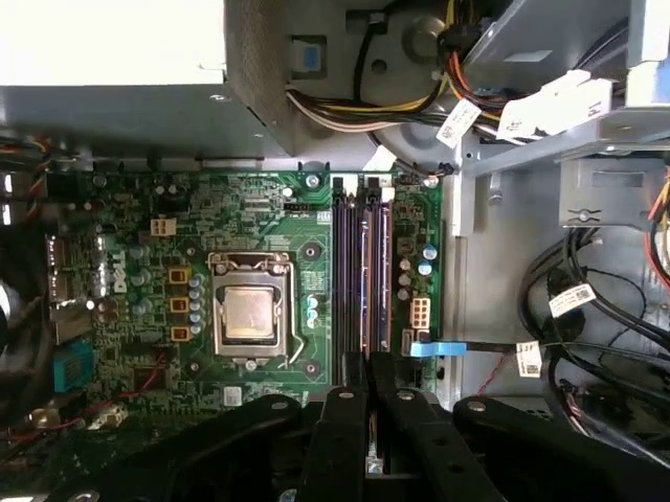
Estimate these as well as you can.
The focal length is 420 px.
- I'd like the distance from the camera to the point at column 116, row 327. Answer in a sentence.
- The point at column 116, row 327 lies at roughly 26.5 centimetres from the camera.
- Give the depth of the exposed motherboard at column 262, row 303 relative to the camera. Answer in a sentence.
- The exposed motherboard at column 262, row 303 has a depth from the camera of 25.6 centimetres.
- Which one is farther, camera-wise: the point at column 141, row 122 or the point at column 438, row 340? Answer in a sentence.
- Of the pair the point at column 141, row 122 and the point at column 438, row 340, the one farther out is the point at column 438, row 340.
